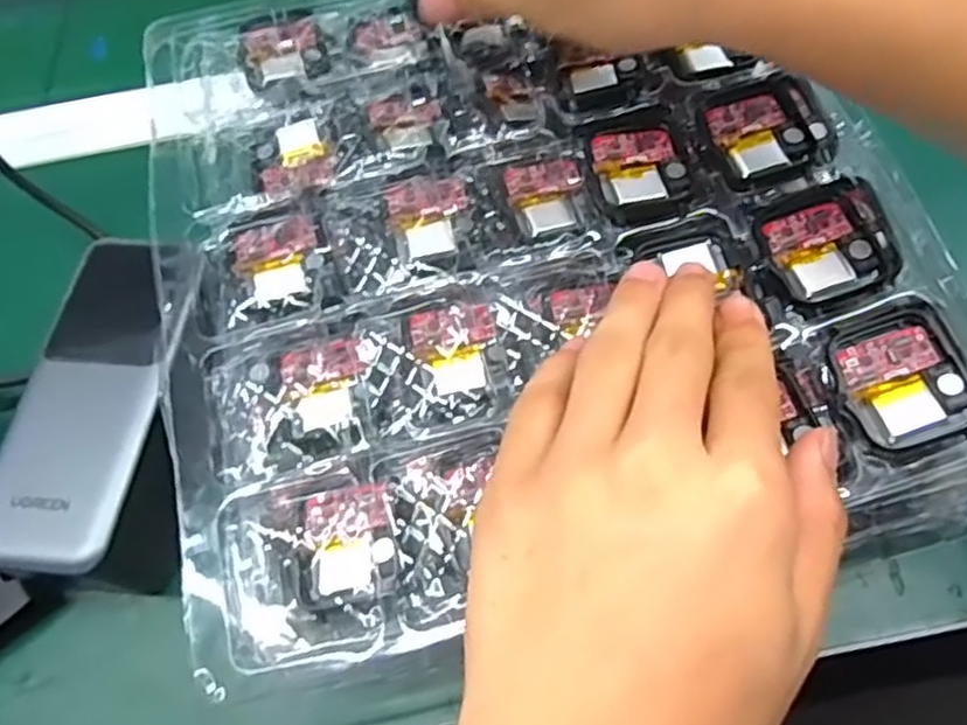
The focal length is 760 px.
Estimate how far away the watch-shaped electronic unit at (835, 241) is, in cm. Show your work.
Edges: (757, 272), (888, 227)
Real span ≈ 5.0 cm
Span in the image = sqrt((888 - 757)^2 + (272 - 227)^2) = 139 px
Depth = focal length * real span / span in the image = 760 * 5.0 / 139 = 27.3 cm
